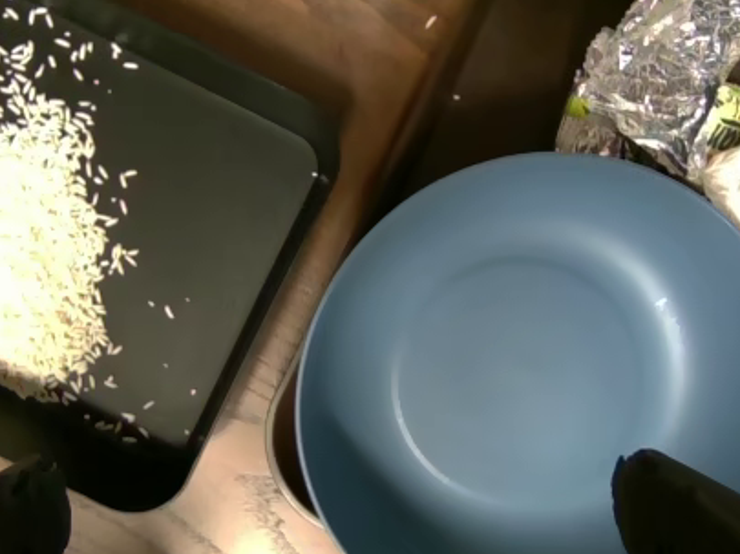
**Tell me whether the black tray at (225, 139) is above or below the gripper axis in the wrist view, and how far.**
Shift 0.9 centimeters up to line up.

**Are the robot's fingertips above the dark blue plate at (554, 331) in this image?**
No.

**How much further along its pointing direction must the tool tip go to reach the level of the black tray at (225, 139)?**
That'd be 20.0 centimeters.

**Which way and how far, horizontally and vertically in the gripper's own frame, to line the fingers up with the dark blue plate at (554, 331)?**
You'd move 10.2 centimeters right and 7.3 centimeters down.

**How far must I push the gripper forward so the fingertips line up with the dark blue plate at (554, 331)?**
Estimated 16.7 centimeters.

